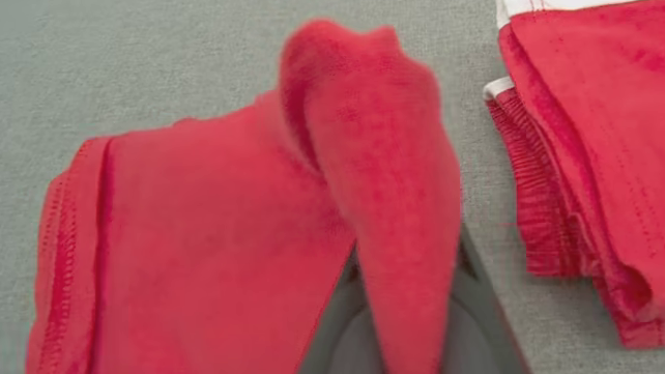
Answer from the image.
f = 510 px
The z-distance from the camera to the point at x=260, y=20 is 33.3 cm.
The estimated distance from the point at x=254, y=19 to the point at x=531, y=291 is 24.2 cm.
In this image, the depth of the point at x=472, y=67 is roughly 26.3 cm.
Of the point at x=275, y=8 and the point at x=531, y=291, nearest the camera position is the point at x=531, y=291.
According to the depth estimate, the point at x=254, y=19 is 33.5 cm from the camera.
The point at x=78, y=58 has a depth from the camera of 35.6 cm.
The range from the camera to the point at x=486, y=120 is 24.2 cm.
